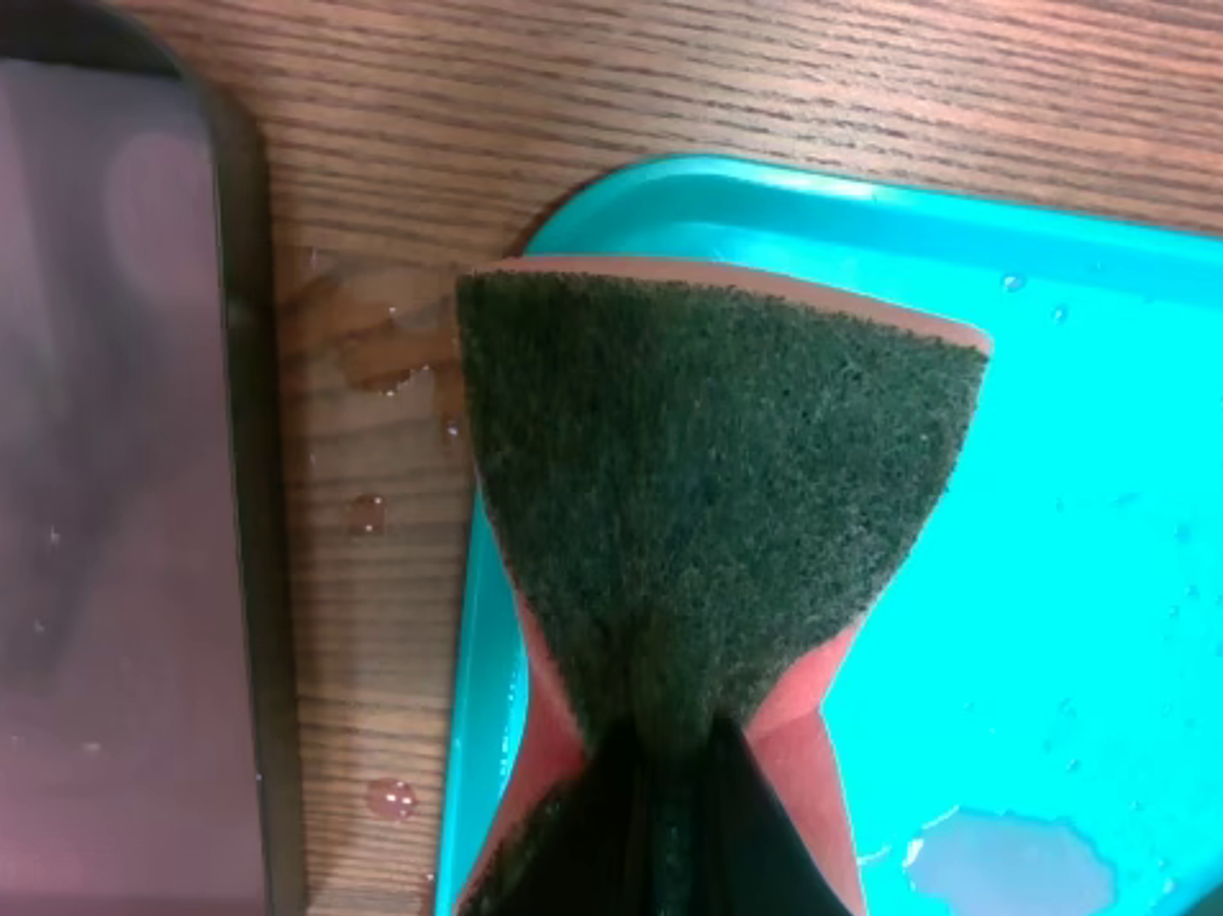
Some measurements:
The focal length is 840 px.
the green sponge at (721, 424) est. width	0.047 meters
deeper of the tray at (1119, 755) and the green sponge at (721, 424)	the tray
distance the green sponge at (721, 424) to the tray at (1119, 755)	0.238 meters
